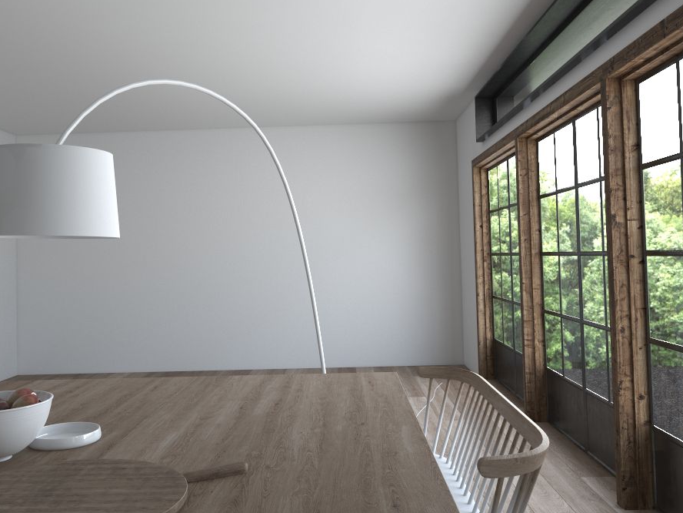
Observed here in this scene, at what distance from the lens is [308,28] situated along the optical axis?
179 inches

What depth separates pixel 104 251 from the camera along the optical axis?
7.98 metres

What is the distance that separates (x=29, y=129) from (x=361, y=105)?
3826mm

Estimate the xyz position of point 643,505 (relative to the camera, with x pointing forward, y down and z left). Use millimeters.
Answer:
(3468, 1233, -1502)

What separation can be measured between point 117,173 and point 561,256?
5.37 m

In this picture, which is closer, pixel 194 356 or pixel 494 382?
pixel 494 382

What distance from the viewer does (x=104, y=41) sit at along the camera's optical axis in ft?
15.3

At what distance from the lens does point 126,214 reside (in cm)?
798

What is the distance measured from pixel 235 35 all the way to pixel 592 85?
2389 millimetres

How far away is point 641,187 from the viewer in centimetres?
344

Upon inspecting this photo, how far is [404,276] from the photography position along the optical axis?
7.97 m

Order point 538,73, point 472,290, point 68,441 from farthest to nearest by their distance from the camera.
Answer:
point 472,290, point 538,73, point 68,441

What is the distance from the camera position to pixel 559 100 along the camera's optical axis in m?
4.21

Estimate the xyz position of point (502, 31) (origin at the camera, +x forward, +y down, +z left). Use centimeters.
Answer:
(476, -159, -113)

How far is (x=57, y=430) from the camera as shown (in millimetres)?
2199

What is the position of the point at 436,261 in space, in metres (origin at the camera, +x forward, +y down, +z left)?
(7.97, 0.06, -1.11)

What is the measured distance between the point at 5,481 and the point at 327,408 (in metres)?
1.12

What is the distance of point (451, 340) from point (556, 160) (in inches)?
141

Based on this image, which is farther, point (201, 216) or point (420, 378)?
point (201, 216)

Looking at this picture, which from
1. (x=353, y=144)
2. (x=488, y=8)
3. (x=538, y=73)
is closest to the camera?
(x=488, y=8)

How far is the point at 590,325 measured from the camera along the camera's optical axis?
4.24 metres

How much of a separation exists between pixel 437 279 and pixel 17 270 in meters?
4.97

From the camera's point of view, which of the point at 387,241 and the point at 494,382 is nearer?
the point at 494,382
